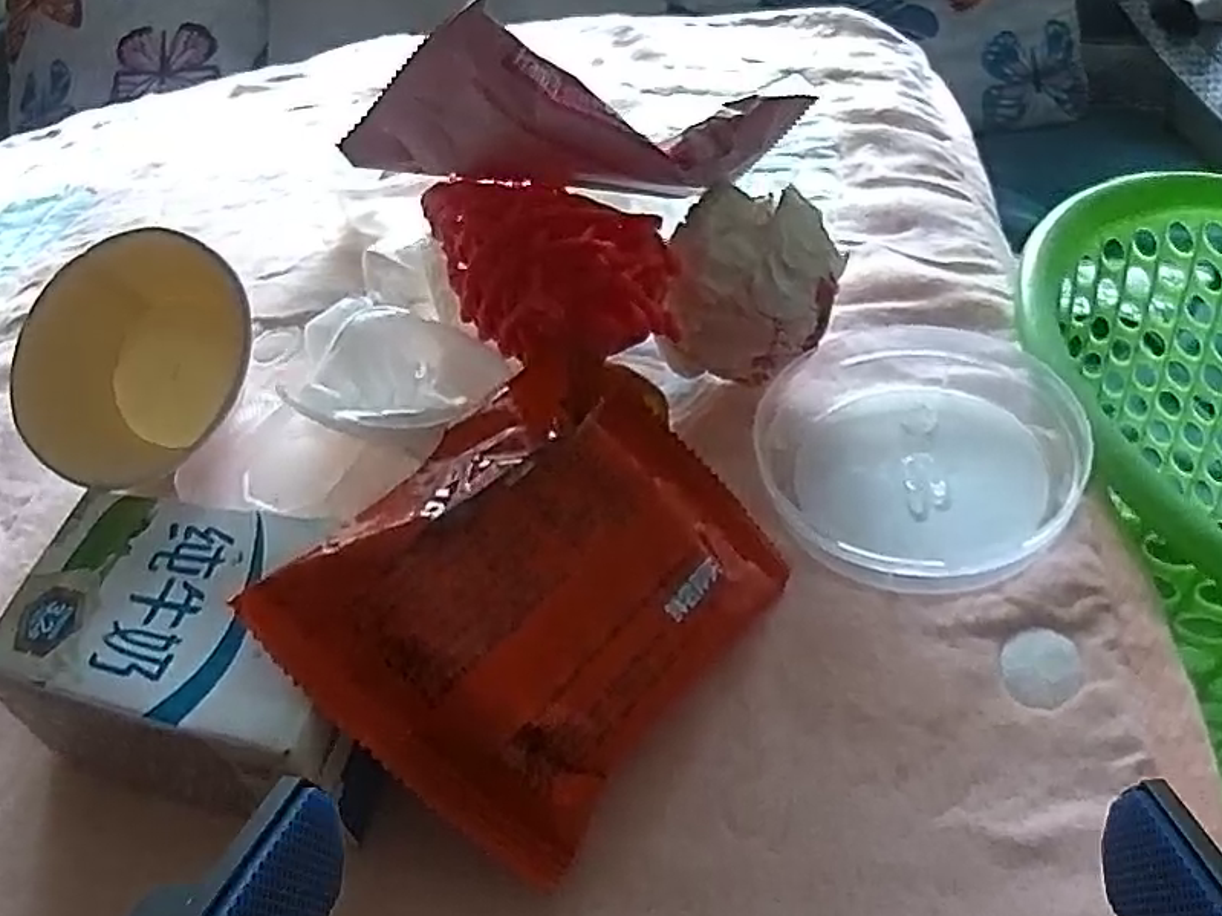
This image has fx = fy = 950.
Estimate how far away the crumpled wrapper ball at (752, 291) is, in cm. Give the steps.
Physical size ≈ 5.5 cm
Endpoints: (745, 383), (760, 197)
Size in the image = sqrt((760 - 745)^2 + (383 - 197)^2) = 187 px
Depth = focal length * physical size / size in the image = 950 * 5.5 / 187 = 27.9 cm
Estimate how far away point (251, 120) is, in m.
0.533
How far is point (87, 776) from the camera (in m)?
0.204
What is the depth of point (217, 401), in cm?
22.9
